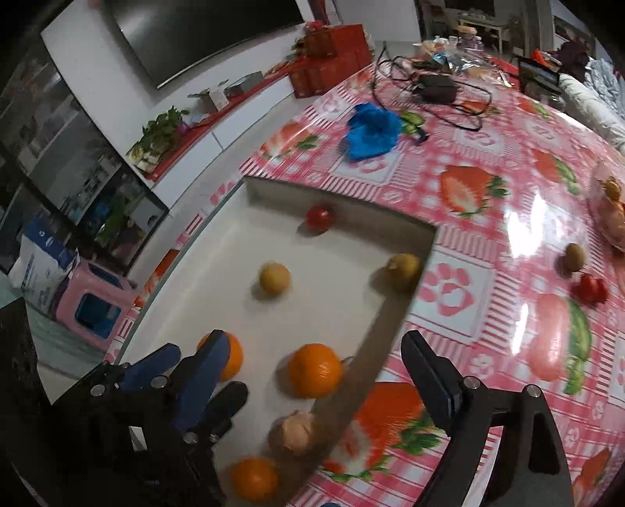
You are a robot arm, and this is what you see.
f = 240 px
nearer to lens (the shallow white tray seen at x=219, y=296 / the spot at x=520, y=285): the spot at x=520, y=285
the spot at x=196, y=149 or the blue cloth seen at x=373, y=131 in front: the blue cloth seen at x=373, y=131
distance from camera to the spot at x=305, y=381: 132 millimetres
